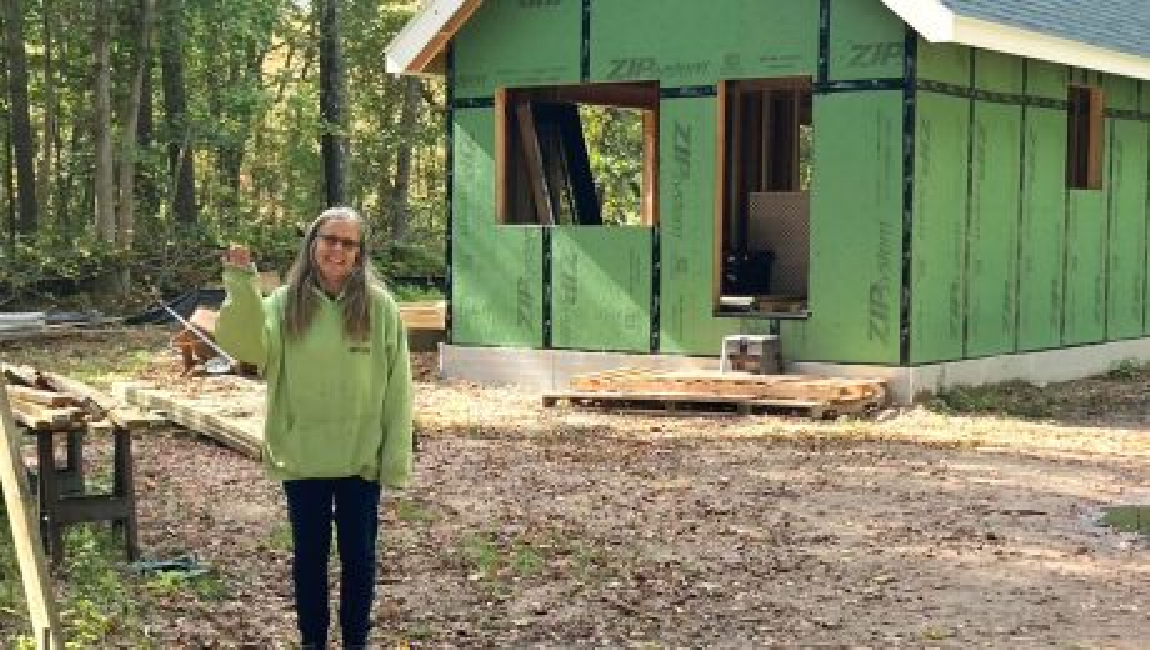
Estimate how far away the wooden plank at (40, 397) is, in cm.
760.5
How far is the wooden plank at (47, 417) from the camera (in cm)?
712.9
